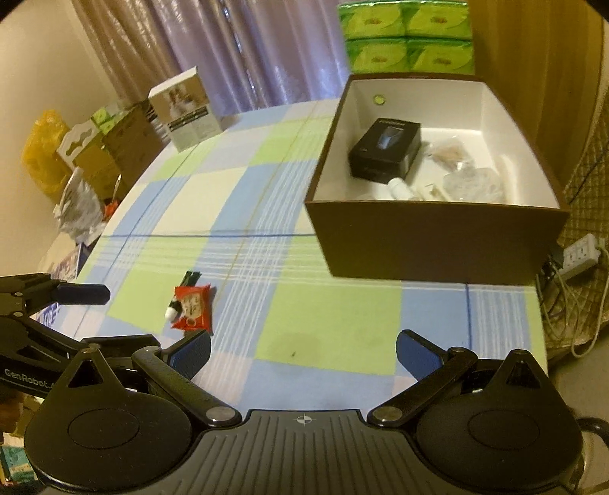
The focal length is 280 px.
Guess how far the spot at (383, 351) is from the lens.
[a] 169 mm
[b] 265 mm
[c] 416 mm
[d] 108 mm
[b] 265 mm
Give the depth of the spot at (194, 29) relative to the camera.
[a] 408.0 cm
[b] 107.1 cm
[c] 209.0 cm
[b] 107.1 cm
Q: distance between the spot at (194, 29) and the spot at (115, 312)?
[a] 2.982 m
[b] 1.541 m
[b] 1.541 m
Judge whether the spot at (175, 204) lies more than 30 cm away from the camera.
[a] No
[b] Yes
[b] Yes
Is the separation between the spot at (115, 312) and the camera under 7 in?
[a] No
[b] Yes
[a] No
